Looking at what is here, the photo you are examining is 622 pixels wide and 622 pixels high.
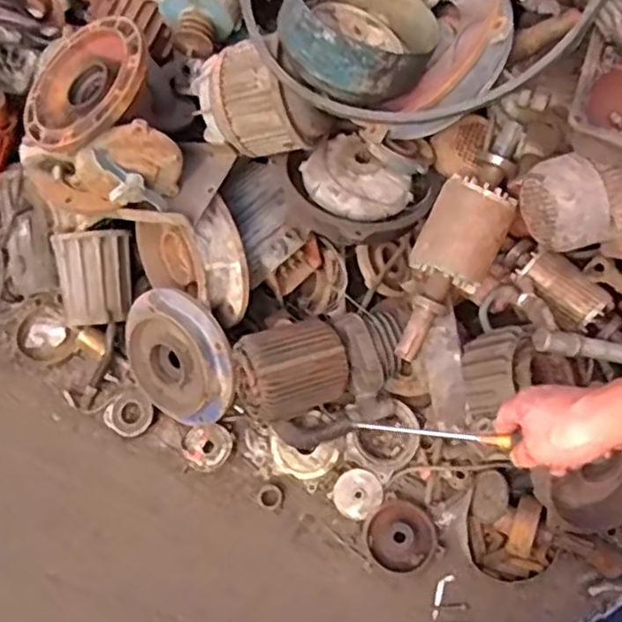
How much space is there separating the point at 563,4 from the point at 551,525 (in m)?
0.869

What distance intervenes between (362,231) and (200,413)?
49.7 cm

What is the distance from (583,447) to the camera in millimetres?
551

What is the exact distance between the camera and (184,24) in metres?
1.270

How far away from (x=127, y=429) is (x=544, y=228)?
91.8 cm

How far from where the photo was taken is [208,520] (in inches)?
54.65

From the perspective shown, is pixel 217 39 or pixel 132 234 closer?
pixel 217 39

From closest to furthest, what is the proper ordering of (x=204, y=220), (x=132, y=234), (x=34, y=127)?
1. (x=34, y=127)
2. (x=204, y=220)
3. (x=132, y=234)

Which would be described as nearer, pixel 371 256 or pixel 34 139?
pixel 34 139

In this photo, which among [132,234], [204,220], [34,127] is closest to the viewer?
[34,127]

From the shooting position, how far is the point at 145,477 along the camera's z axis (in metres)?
1.434

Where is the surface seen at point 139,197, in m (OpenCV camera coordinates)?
(-0.300, -0.199, 1.207)

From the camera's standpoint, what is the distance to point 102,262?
1433 mm

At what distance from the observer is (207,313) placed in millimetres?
1324

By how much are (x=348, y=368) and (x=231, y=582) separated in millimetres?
477

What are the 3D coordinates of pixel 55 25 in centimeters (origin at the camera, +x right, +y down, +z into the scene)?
(-54.0, -60.3, 145.0)

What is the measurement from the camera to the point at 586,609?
1250 mm

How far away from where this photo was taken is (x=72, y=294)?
143.1 centimetres

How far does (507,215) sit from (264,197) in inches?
18.30

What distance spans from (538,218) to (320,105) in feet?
1.343

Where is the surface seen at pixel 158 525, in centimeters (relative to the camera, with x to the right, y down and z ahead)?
(-30.6, 43.0, 140.4)

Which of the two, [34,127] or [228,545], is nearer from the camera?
[34,127]

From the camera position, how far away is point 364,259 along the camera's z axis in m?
1.406
